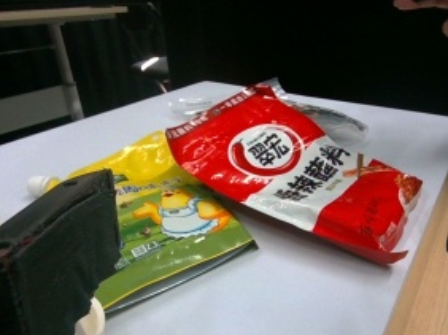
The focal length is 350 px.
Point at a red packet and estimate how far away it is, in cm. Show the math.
Location: (251, 146)
Endpoints: (202, 114), (400, 235)
Span in pixels = sqrt((400 - 202)**2 + (235 - 114)**2) = 232 px
Real span ~ 20.6 cm
Distance = focal length * real span / span in pixels = 350 * 20.6 / 232 = 31.1 cm
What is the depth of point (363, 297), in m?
0.22
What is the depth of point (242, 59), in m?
1.27
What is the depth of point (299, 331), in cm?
19.7
